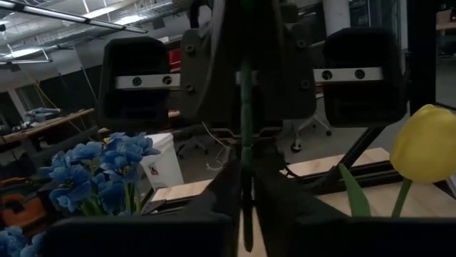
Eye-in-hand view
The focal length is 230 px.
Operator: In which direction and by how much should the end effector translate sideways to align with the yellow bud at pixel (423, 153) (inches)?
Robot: Right 4.0 inches.
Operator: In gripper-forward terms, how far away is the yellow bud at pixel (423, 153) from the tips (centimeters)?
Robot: 2.3 centimeters.
